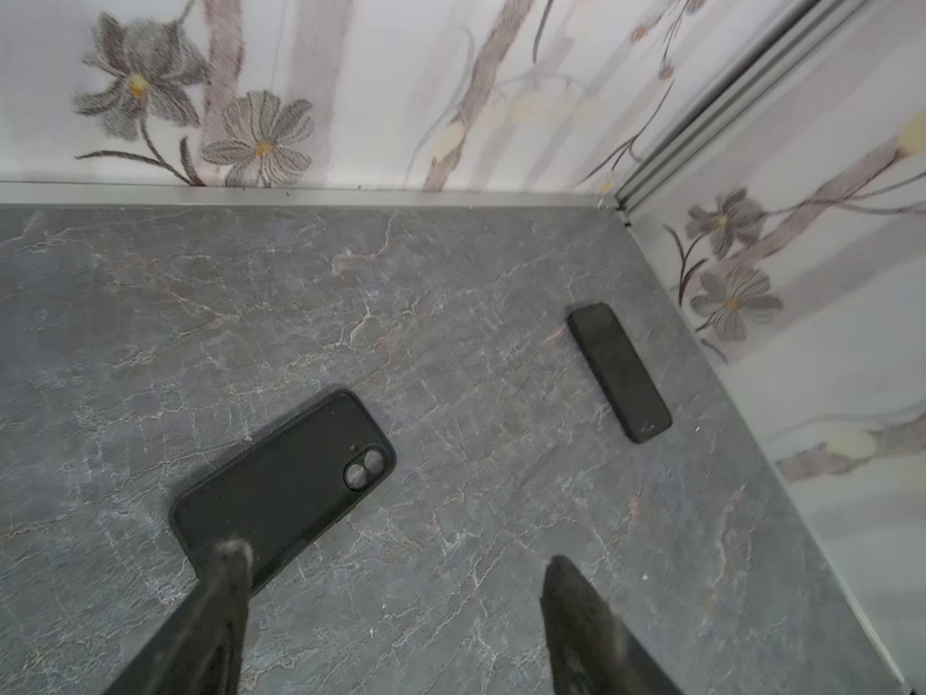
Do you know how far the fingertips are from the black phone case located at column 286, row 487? My estimate: 24.3cm.
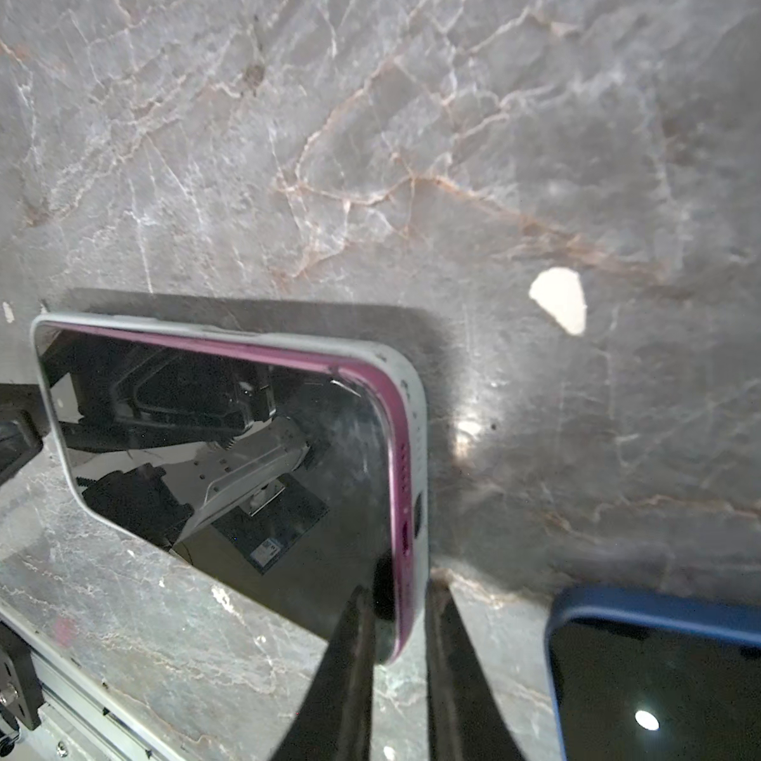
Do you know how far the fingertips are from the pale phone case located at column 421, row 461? My estimate: 3.1cm.
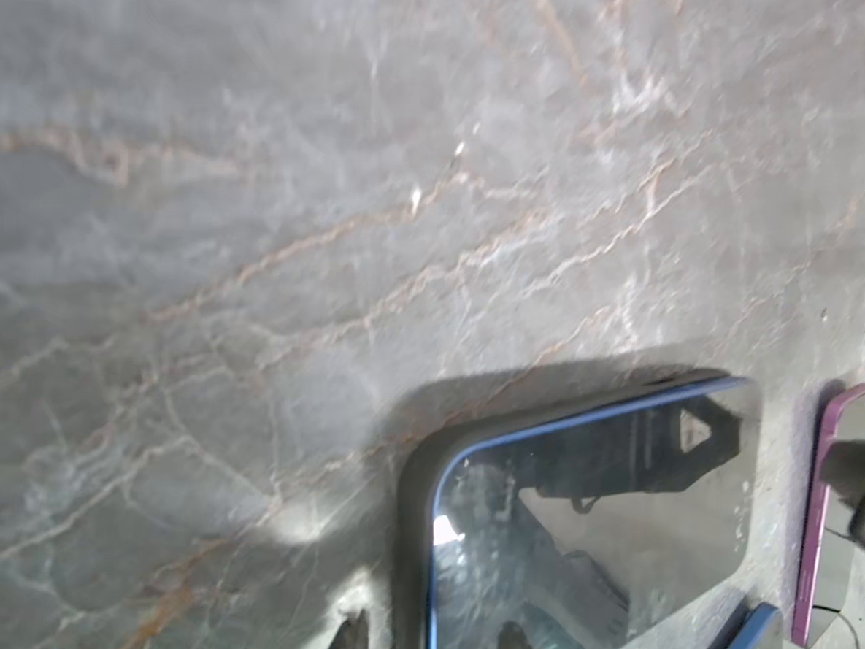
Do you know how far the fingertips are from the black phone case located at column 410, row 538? My estimate: 2.0cm.
